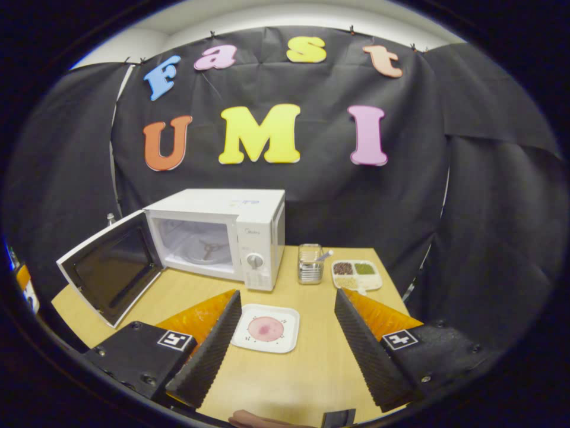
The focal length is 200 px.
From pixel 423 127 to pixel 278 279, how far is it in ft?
3.095

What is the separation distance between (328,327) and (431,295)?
0.734 metres

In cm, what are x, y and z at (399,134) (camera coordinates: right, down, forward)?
(49.7, -39.4, 64.3)

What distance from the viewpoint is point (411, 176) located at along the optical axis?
2.267ft

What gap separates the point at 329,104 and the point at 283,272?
0.766m

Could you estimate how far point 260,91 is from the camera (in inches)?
26.03

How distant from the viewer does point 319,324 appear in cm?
37.9

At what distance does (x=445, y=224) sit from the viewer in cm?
65.6

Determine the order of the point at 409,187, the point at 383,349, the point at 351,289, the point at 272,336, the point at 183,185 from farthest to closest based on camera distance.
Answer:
the point at 183,185 → the point at 409,187 → the point at 351,289 → the point at 272,336 → the point at 383,349

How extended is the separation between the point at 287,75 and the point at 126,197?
1117 millimetres

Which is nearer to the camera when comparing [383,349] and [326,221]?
[383,349]

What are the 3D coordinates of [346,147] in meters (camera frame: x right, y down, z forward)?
(0.250, -0.306, 0.701)

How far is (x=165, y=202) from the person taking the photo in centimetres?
56.8

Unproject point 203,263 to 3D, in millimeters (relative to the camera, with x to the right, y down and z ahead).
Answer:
(-265, 184, 562)

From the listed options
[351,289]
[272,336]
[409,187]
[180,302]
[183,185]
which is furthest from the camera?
[183,185]

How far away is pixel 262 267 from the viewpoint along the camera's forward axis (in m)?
0.462

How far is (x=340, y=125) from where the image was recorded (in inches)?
26.61

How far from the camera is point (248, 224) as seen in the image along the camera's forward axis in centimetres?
42.4

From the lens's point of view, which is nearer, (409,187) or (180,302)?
(180,302)

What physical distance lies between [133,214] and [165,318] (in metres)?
0.354

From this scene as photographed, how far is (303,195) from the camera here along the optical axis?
783 millimetres

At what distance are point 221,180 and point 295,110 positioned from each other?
1.551ft

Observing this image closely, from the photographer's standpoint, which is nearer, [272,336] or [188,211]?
[272,336]
